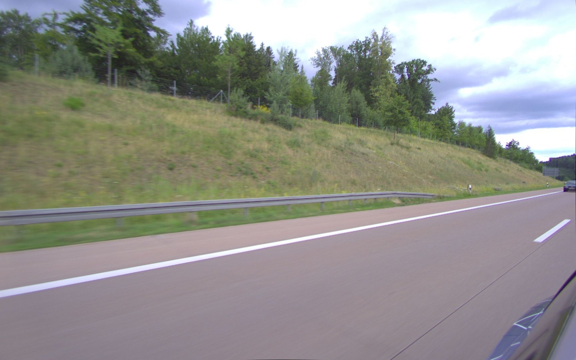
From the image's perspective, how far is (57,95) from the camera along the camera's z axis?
714 inches

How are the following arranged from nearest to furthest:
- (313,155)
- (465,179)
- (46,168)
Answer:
(46,168)
(313,155)
(465,179)

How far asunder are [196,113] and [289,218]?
643 inches

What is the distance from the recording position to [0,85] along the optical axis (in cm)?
1681

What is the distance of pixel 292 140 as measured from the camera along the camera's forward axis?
2628 cm

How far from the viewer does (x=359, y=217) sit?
11.2m

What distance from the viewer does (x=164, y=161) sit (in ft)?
51.7

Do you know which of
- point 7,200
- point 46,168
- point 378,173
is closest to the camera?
point 7,200

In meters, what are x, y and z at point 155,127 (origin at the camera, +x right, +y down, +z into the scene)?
(-8.12, -2.98, 18.75)

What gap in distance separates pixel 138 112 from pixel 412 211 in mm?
17703

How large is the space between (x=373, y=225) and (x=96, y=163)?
12.1 metres

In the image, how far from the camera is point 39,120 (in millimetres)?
14371

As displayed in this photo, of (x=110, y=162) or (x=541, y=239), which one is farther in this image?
(x=110, y=162)

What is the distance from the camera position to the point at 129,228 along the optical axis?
788 centimetres

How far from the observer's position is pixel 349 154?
3046 centimetres

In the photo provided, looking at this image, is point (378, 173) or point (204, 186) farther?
point (378, 173)

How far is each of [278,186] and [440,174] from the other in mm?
27505

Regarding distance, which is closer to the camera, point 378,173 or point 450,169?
point 378,173

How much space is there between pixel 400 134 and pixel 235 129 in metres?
40.8

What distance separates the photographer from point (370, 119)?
198 ft

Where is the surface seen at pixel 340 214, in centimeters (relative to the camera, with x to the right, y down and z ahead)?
(231, 148, 1220)

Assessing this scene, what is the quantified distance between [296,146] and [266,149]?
4.15m

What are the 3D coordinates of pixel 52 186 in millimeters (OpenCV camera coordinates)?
(-8469, 334, 10884)
